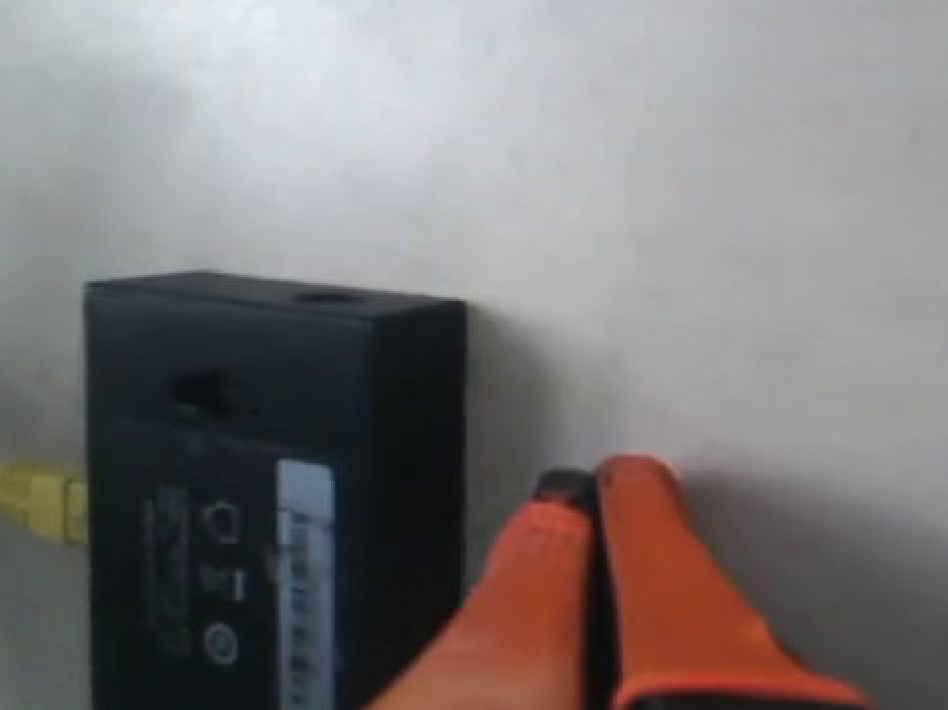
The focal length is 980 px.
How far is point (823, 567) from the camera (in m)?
0.122
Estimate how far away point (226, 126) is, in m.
0.157
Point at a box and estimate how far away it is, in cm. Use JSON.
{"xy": [274, 503], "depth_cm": 12.2}
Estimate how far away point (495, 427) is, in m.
0.140
